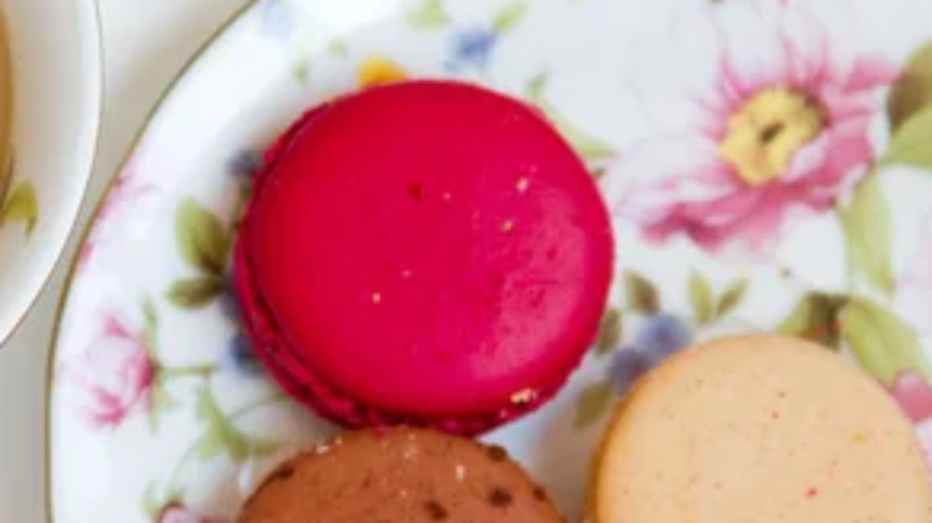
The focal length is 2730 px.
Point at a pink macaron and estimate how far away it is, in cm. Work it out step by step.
Position in the image: (422, 259)
Edges: (234, 269), (611, 250)
Span in the image = sqrt((611 - 234)^2 + (269 - 250)^2) = 377 px
Real span: about 4.5 cm
Depth = focal length * real span / span in the image = 2730 * 4.5 / 377 = 32.6 cm
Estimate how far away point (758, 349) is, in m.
0.332
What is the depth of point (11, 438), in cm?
34.0
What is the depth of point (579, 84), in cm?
34.1
